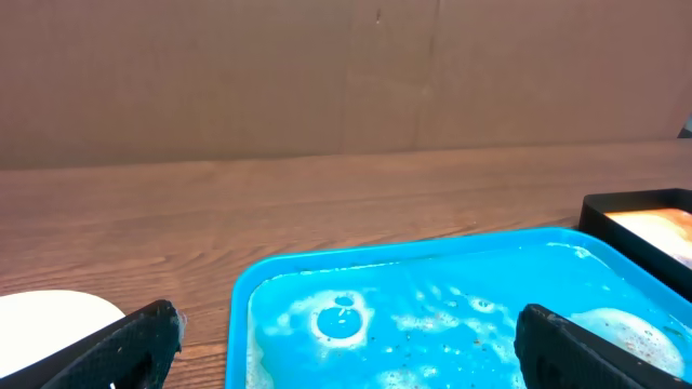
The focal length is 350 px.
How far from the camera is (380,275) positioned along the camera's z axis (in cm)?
35.7

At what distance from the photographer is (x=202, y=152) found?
0.588 metres

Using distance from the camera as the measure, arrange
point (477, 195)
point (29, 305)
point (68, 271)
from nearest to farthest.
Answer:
point (29, 305)
point (68, 271)
point (477, 195)

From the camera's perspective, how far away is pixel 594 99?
708 millimetres

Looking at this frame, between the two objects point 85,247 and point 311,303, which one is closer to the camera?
point 311,303

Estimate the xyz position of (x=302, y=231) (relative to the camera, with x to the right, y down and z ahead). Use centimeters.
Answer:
(-5.5, 4.4, 42.5)

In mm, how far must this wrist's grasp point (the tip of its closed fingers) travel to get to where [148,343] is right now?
48

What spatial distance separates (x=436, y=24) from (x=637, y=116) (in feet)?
1.753

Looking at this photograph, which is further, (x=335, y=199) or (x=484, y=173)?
(x=484, y=173)

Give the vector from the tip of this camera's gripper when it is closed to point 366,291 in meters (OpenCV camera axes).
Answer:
(0.019, 0.058, 0.241)

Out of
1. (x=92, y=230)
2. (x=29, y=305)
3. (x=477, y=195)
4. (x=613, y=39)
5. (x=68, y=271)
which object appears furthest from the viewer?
(x=613, y=39)

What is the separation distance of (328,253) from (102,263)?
0.767 ft

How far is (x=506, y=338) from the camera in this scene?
0.966 ft

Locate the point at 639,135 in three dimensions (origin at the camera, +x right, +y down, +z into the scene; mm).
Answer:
(660, -136, 785)

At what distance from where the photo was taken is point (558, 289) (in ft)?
1.149

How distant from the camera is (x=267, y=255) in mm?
383

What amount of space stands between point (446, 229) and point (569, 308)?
0.510 ft

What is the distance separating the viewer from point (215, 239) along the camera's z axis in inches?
15.85

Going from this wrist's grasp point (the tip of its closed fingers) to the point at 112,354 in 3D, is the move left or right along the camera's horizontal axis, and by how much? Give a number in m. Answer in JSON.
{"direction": "left", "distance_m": 0.046}

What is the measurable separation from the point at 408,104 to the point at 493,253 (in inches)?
12.79

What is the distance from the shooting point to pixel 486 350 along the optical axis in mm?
284

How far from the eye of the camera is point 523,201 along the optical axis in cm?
51.6

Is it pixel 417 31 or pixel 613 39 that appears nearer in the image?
pixel 417 31

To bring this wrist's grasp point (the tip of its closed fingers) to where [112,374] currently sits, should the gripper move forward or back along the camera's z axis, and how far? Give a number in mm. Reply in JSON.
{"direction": "back", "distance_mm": 25}

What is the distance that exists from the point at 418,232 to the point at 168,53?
1.425 ft

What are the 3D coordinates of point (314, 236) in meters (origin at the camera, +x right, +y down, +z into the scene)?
(-0.040, 0.048, 0.417)

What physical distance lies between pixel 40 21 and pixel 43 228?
0.911 feet
